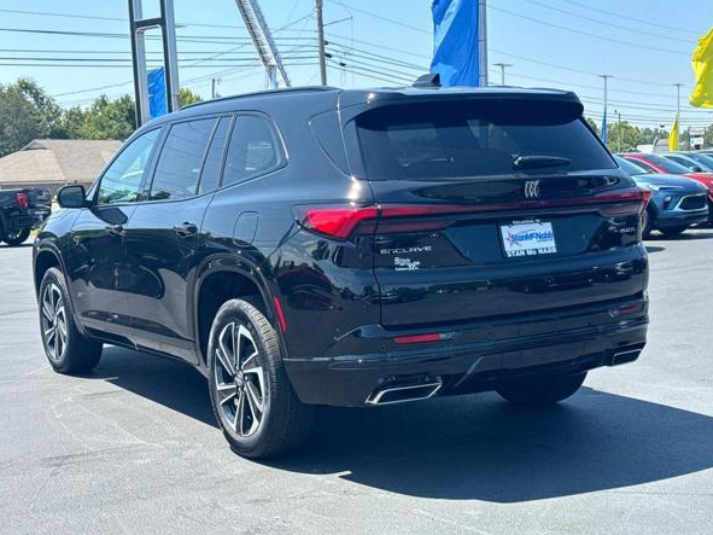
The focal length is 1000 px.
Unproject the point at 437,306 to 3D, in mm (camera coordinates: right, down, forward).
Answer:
(377, 180, 4671)

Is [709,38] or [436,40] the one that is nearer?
[436,40]

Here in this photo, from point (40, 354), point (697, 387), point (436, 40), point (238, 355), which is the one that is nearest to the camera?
point (238, 355)

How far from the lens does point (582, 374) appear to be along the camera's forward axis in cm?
612

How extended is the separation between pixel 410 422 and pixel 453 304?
1.68m

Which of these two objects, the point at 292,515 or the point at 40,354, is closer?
the point at 292,515

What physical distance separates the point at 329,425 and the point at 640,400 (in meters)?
2.06

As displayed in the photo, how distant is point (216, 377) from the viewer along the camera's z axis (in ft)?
18.4

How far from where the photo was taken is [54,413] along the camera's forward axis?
6.73m

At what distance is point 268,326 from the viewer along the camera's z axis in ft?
16.8

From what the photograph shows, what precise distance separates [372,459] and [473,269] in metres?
1.31

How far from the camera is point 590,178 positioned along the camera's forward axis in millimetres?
5172

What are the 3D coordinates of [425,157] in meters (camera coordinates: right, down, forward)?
(0.34, -0.54, 4.89)

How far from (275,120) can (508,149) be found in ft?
4.21

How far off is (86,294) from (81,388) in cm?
75

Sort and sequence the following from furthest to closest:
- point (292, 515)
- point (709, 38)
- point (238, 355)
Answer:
point (709, 38)
point (238, 355)
point (292, 515)

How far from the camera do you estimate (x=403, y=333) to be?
4636mm

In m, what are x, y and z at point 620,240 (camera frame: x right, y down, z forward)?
(1.40, -0.14, 5.32)

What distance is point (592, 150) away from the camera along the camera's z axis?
541 centimetres

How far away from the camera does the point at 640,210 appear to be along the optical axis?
5437 millimetres

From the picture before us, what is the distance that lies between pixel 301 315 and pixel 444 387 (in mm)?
768

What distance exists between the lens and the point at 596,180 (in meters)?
5.20

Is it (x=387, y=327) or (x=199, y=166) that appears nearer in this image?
(x=387, y=327)
